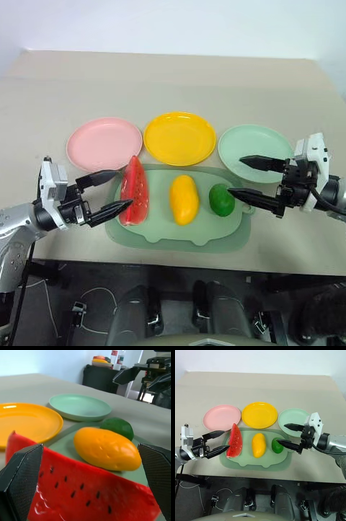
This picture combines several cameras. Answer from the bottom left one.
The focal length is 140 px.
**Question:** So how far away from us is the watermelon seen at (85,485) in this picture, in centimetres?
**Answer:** About 11.6 centimetres

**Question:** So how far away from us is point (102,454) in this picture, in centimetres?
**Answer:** About 21.1 centimetres

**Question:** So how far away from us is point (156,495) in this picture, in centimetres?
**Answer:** About 8.1 centimetres

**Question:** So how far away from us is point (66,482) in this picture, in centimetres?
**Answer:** About 12.4 centimetres

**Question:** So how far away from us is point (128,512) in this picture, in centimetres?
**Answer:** About 10.2 centimetres

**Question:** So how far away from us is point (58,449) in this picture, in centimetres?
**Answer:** About 25.6 centimetres

